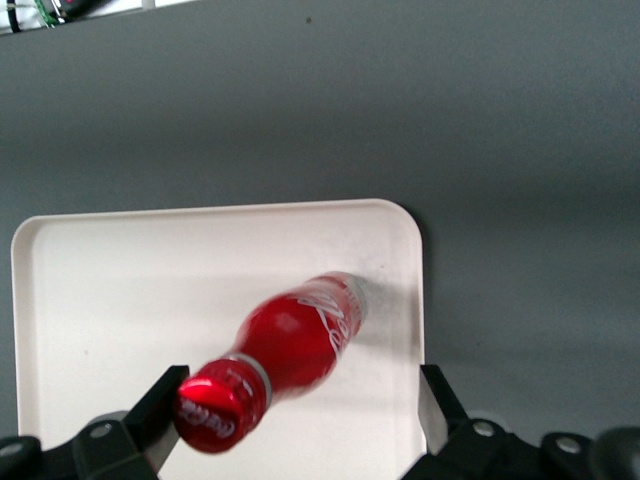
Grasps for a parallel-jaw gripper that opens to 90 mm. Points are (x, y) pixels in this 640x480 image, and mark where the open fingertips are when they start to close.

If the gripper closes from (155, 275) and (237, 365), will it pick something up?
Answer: No

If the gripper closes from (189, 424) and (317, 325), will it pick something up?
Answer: Yes

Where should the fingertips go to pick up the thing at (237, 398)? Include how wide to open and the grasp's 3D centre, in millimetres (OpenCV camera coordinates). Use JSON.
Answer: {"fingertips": [[223, 313], [312, 408]], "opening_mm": 49, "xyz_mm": [-22, 45, 145]}

